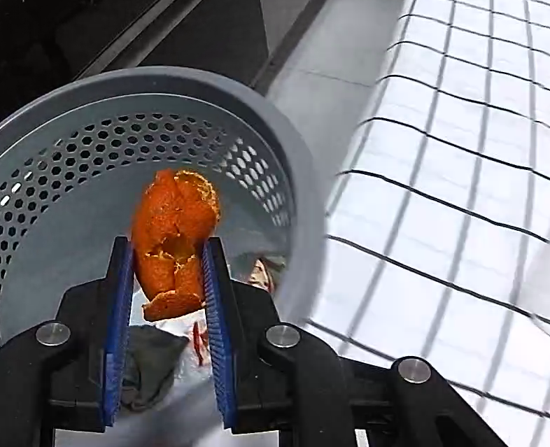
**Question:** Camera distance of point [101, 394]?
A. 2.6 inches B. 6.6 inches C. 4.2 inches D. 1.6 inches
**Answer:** A

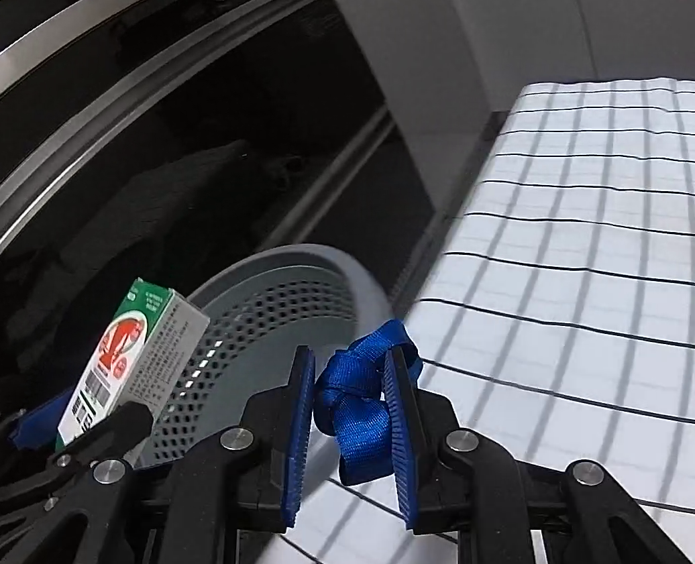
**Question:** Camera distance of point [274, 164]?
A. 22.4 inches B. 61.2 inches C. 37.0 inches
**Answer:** A

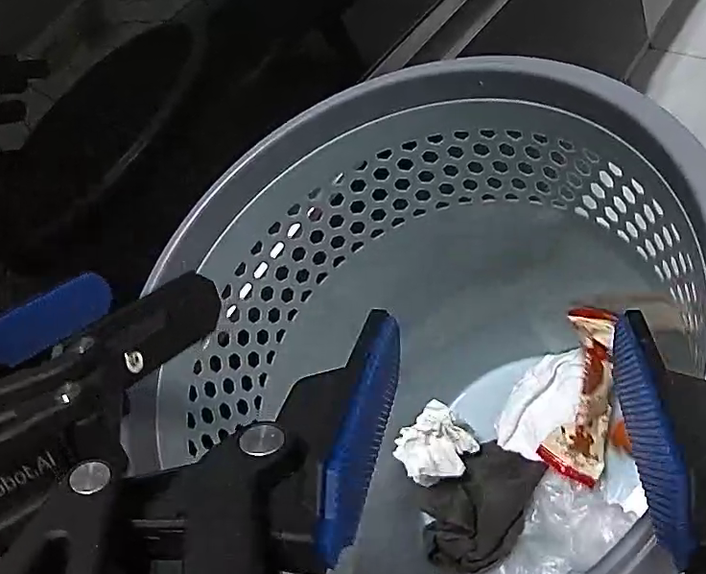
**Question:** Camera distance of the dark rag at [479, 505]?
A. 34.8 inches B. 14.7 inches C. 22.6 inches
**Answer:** B

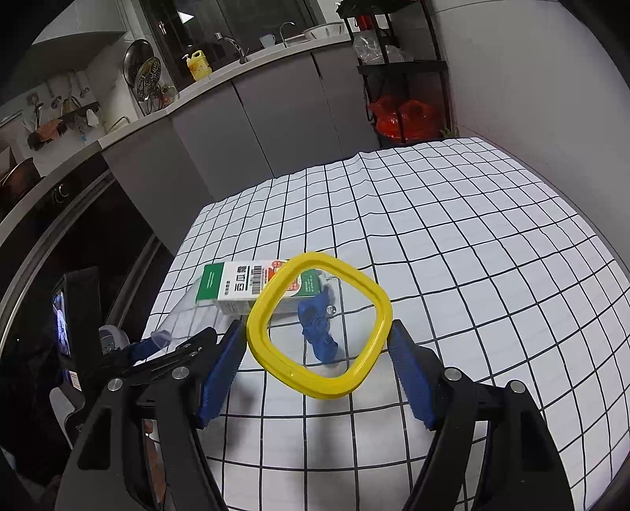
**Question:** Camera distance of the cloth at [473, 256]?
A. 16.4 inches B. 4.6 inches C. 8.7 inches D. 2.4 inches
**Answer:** C

